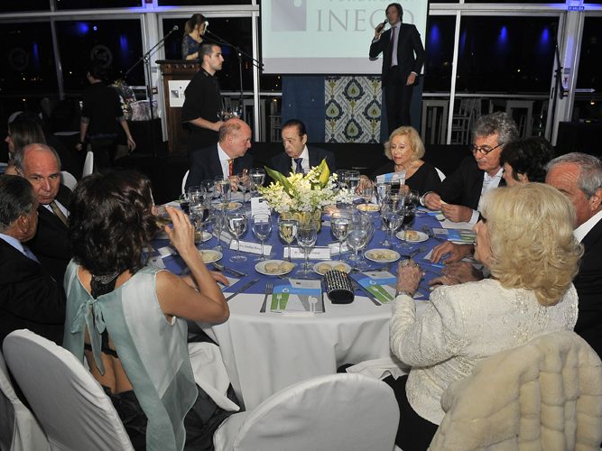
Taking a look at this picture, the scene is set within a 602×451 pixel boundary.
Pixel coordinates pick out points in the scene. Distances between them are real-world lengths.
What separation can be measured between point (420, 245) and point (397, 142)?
1.40m

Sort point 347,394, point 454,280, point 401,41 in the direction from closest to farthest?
point 347,394 → point 454,280 → point 401,41

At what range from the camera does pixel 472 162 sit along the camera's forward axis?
3.65 m

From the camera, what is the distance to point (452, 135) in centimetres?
1088

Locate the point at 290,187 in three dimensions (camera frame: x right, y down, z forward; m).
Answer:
(-0.06, -0.20, 2.54)

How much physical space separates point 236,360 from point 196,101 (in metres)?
4.21

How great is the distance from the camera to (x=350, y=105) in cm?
886

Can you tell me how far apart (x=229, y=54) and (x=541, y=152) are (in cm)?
875

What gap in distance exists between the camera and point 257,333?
1.91 metres

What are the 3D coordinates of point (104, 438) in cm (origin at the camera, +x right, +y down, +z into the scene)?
(-57, 62, 142)

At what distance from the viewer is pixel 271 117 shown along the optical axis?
9763 millimetres

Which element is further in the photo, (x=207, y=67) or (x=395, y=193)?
(x=207, y=67)

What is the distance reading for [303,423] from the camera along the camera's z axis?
1171 millimetres

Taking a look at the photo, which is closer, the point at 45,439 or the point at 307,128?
the point at 45,439

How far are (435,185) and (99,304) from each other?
2816mm

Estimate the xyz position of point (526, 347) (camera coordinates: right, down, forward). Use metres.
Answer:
(0.58, 0.32, 1.27)

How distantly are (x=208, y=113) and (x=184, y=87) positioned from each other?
92.3 inches

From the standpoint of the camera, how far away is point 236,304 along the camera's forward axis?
77.6 inches

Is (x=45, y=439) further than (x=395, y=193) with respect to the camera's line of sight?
No

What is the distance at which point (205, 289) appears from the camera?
5.96 feet

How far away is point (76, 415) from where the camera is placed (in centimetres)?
142

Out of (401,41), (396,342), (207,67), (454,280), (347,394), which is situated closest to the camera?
(347,394)

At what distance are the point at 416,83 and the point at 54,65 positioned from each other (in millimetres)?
7270
